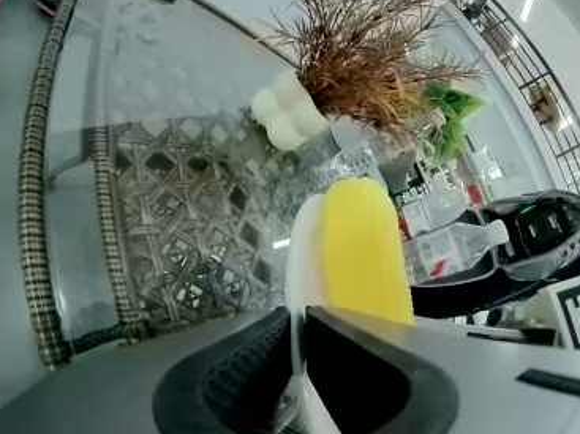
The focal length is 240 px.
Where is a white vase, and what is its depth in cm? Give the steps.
Position in the image: (285, 108)
Edge pixels: (269, 87), (306, 141)
Size in pixels = √((306 − 269)² + (141 − 87)²) = 65 px
Physical size ≈ 8.2 cm
Distance from the camera = focal length × physical size / size in pixels = 240 × 8.2 / 65 = 30.3 cm
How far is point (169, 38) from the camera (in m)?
0.248
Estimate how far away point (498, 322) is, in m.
0.154
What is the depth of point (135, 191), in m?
0.159
